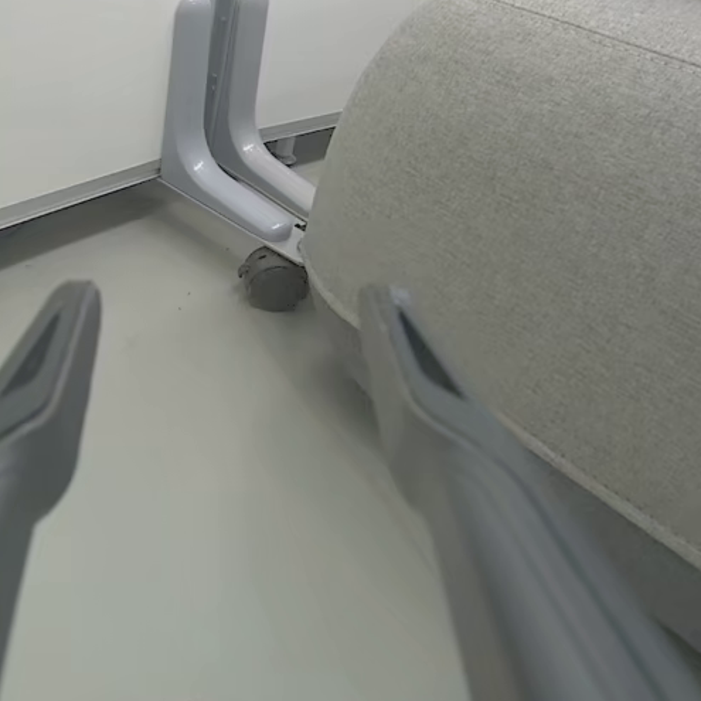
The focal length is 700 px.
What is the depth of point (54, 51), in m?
0.539
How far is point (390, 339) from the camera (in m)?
0.089
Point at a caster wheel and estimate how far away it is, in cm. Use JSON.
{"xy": [274, 281], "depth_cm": 63.7}
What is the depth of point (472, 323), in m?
0.399
